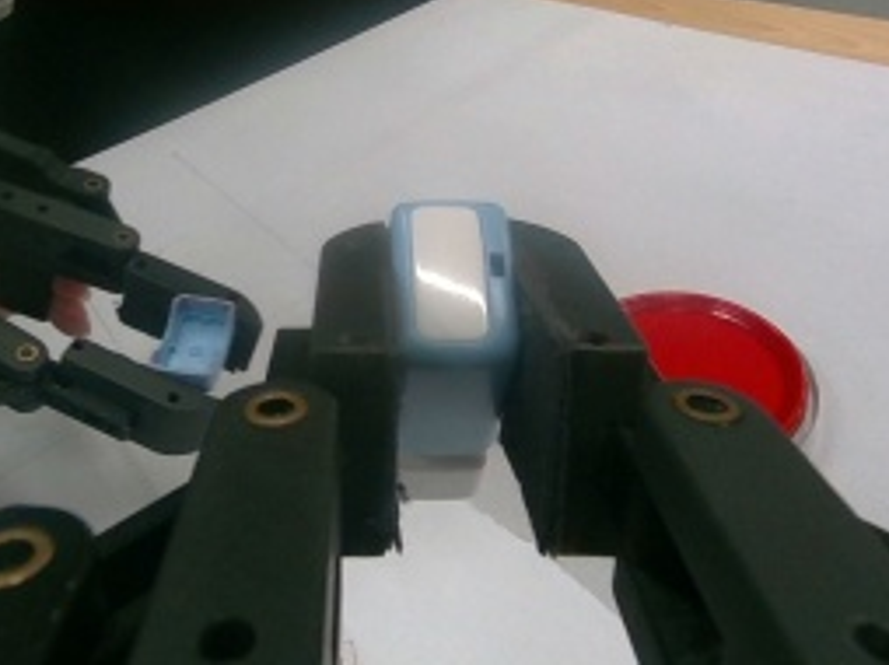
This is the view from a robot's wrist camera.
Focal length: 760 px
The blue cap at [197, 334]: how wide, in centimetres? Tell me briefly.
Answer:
Width-wise, the blue cap at [197, 334] comes in at 1.7 centimetres.
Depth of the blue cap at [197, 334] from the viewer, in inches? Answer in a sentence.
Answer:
The estimated depth of the blue cap at [197, 334] from the camera is 7.6 inches.
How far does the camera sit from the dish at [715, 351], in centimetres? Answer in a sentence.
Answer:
From the lens, the dish at [715, 351] is about 24.7 centimetres away.
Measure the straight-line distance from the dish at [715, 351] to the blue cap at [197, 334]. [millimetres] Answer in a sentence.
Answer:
Measured in 3D, the distance from the dish at [715, 351] to the blue cap at [197, 334] is 165 millimetres.
